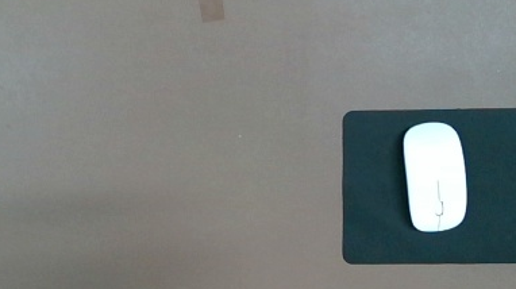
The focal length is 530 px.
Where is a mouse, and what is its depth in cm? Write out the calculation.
Location: (435, 172)
Edges: (430, 121), (441, 232)
Size in the image = sqrt((441 - 430)^2 + (232 - 121)^2) = 112 px
Real size ≈ 11.3 cm
Depth = focal length * real size / size in the image = 530 * 11.3 / 112 = 53.5 cm
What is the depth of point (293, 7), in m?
0.54
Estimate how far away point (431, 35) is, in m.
0.53
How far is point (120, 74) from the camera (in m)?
0.55
